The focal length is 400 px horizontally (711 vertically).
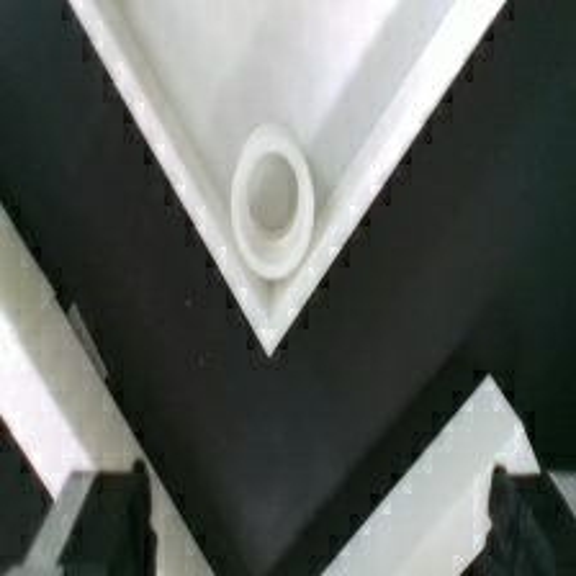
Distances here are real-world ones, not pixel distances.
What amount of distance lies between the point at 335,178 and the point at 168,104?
0.264ft

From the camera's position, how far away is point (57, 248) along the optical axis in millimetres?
193

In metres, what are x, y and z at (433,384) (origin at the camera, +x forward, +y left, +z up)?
(0.211, -0.073, -0.030)

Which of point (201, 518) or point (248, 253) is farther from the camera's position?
point (201, 518)

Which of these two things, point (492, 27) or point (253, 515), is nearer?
point (492, 27)

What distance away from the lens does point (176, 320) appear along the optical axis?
0.201 metres

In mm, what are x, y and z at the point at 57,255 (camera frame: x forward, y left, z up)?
(194, 112, 7)

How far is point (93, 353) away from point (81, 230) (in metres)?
0.034

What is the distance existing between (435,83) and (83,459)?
0.177 m

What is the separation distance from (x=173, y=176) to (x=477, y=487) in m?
0.156

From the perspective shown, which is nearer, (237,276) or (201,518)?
(237,276)

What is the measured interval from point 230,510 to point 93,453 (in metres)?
0.072

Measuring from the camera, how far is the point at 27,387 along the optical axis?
17.1cm

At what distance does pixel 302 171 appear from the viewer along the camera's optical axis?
18.0 cm

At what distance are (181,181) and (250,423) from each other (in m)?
0.080

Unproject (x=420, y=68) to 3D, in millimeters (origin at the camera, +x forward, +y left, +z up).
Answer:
(183, -58, 54)

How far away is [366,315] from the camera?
0.670 ft

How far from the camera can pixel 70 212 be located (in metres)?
0.191

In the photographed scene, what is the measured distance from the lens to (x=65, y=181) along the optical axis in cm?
18.9

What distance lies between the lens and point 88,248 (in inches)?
7.64

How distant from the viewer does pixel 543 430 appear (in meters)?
0.219
